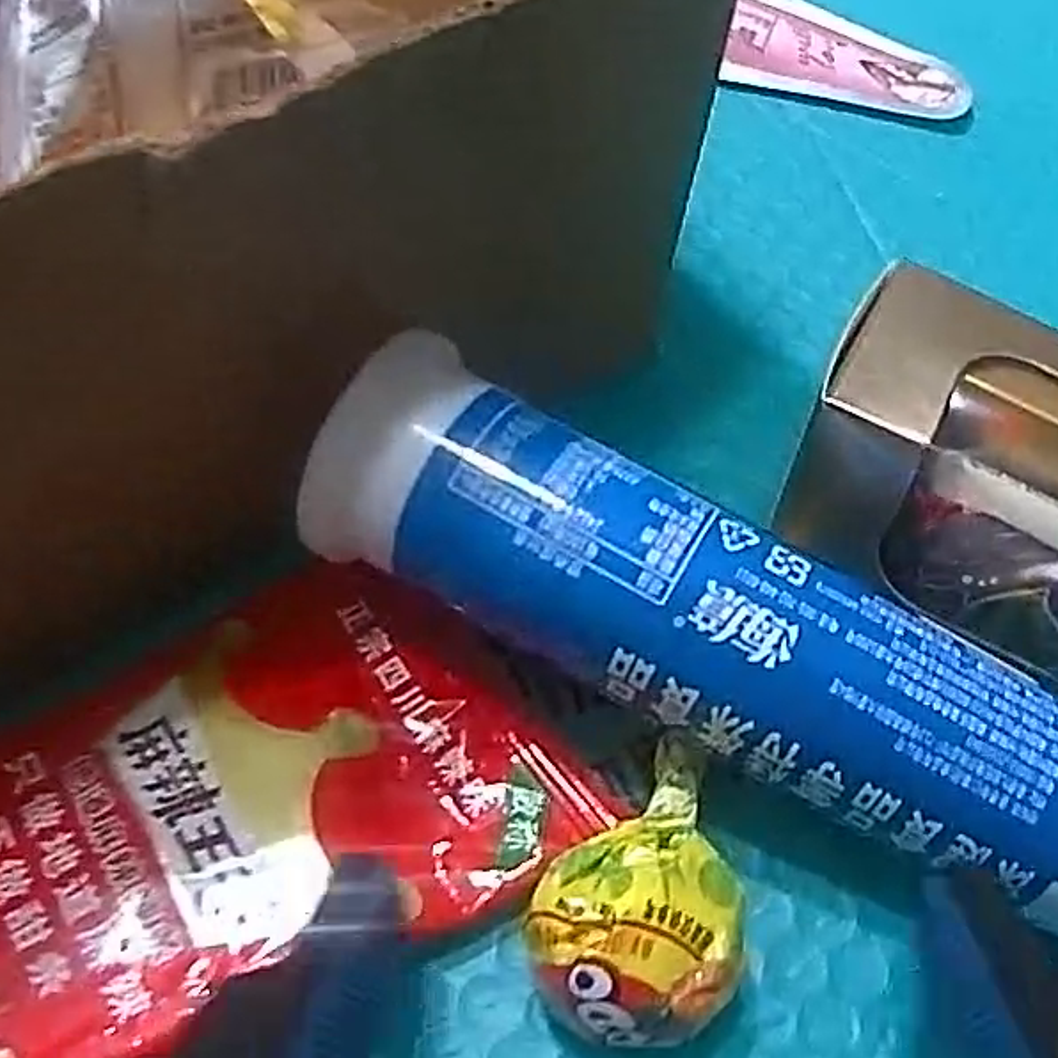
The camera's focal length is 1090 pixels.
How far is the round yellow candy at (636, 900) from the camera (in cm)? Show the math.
Actual size ≈ 2.5 cm
Edges: (520, 935), (733, 872)
Size in the image = √((733 - 520)² + (935 - 872)²) = 222 px
Distance = focal length · actual size / size in the image = 1090 · 2.5 / 222 = 12.3 cm
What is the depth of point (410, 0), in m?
0.198
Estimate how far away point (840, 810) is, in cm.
12.5
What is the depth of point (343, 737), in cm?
13.5
